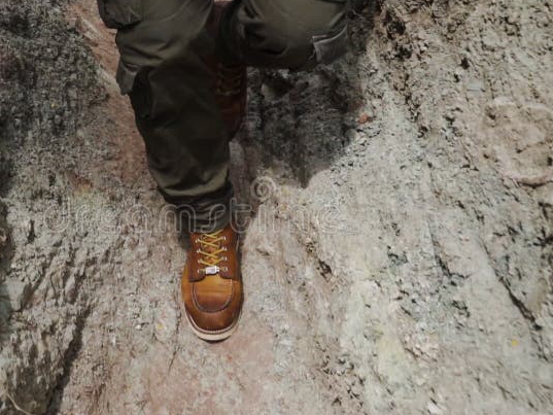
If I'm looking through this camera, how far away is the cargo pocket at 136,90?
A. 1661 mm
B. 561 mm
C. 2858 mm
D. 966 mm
D. 966 mm
